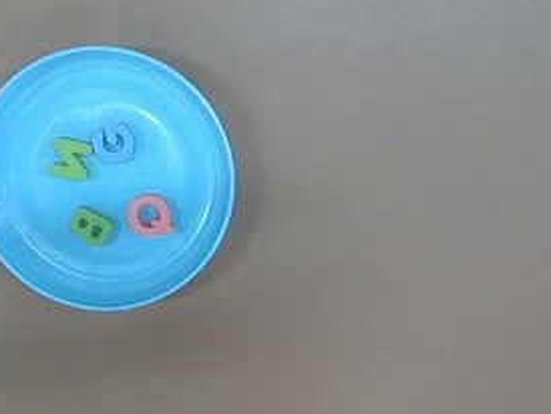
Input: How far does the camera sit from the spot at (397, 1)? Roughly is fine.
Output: 0.58 m
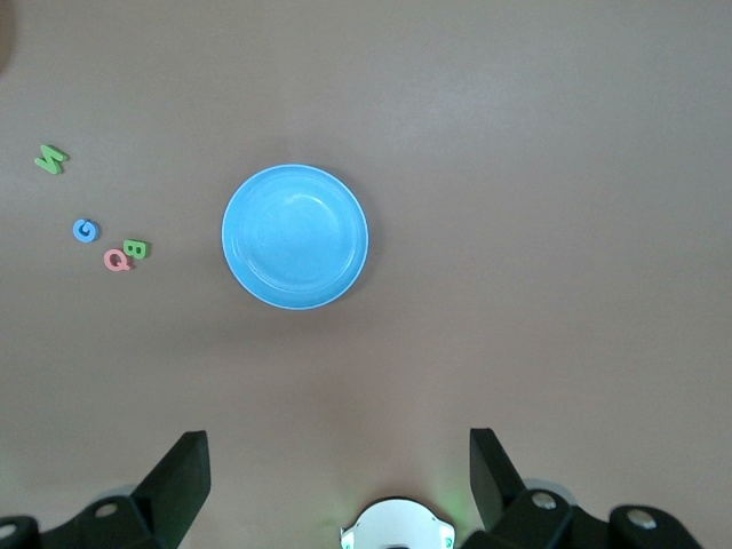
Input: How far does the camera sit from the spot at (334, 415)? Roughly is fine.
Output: 0.69 m
